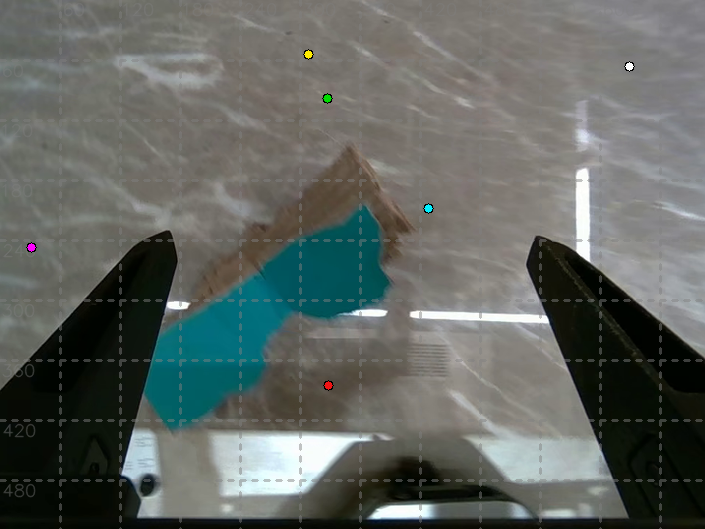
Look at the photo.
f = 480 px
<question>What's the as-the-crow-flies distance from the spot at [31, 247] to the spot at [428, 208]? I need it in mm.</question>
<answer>158 mm</answer>
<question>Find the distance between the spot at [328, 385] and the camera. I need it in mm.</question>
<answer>190 mm</answer>
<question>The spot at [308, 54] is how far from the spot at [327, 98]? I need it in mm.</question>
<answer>20 mm</answer>
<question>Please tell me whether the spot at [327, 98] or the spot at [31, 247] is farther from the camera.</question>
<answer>the spot at [327, 98]</answer>
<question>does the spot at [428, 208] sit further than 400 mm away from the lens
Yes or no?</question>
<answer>no</answer>
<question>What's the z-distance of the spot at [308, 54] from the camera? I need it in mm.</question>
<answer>203 mm</answer>
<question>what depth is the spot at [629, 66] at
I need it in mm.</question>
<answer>231 mm</answer>
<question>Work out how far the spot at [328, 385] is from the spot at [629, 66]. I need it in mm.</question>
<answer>198 mm</answer>
